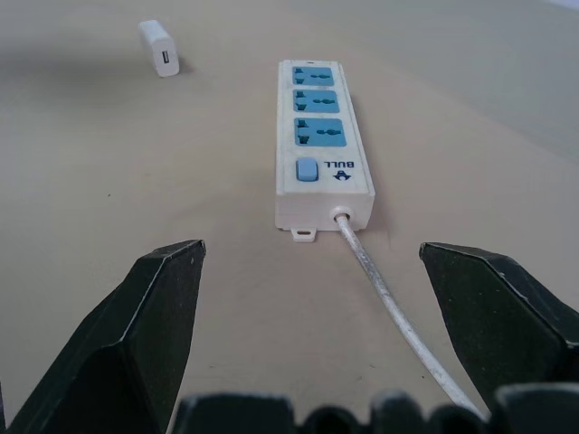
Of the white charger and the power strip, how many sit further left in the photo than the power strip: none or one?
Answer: one
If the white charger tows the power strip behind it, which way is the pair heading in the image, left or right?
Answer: left
